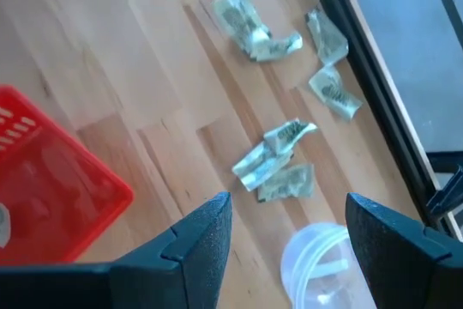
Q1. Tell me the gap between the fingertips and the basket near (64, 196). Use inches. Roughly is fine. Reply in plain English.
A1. It's 9 inches.

